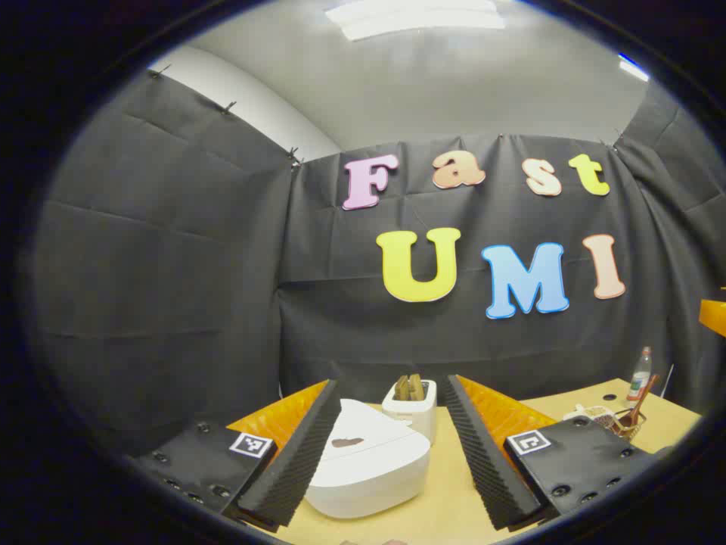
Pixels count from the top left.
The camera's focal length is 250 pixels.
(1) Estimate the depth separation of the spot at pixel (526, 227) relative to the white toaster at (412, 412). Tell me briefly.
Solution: Roughly 15.2 in farther from the camera.
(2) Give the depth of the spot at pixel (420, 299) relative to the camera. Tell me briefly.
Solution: Close to 37.4 in.
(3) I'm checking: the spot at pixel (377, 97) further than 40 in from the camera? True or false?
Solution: true
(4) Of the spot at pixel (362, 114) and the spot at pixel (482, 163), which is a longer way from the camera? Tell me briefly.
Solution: My answer is the spot at pixel (362, 114).
